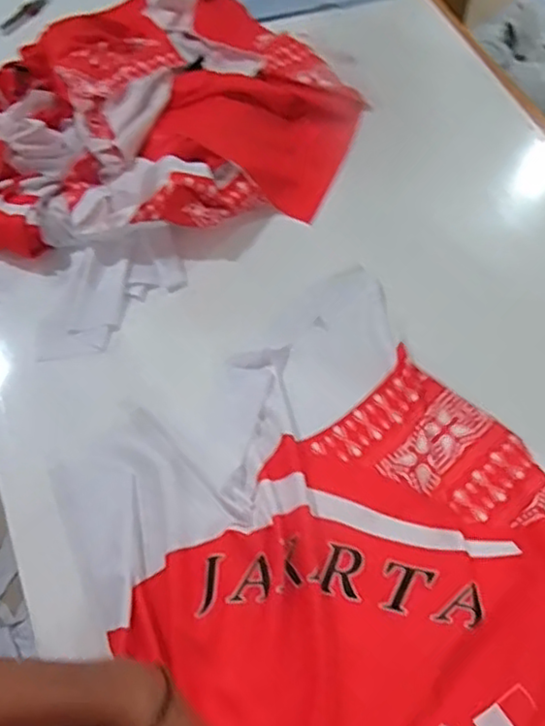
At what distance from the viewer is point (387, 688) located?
57.4cm

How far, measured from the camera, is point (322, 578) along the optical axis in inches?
24.07

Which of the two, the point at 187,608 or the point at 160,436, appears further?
the point at 160,436

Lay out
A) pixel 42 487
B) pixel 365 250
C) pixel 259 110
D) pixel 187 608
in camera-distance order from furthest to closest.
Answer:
pixel 259 110
pixel 365 250
pixel 42 487
pixel 187 608

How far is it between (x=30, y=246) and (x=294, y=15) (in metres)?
0.546

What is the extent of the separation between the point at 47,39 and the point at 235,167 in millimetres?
346

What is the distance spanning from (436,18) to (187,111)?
1.519 feet

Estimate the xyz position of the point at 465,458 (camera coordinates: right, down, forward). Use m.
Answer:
(0.195, 0.097, 0.674)

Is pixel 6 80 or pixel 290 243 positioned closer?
pixel 290 243

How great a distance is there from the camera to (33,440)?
0.684m

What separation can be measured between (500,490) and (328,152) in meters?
0.471

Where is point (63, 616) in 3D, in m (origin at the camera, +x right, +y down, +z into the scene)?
(-0.190, 0.231, 0.583)

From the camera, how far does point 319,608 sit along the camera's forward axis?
601 mm

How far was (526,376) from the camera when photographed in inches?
27.38

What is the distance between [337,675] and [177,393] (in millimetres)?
316

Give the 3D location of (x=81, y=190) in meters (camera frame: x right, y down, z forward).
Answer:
(-0.228, -0.206, 0.765)

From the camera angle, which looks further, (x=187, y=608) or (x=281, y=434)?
(x=281, y=434)

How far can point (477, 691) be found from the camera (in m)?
0.576

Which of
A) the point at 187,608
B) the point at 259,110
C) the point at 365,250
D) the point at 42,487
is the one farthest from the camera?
the point at 259,110

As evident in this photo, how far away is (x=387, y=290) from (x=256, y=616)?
368 mm

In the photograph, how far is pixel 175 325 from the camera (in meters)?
0.738

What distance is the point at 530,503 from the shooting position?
2.119 feet

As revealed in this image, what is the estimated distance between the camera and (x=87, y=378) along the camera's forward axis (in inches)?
28.10
